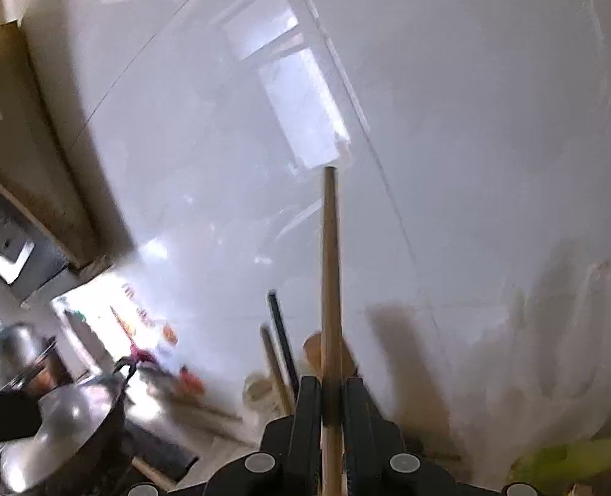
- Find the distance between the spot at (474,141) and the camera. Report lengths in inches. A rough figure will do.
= 8
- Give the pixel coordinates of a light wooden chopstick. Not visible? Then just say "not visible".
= (330,273)
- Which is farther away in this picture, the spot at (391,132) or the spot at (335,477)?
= spot at (391,132)
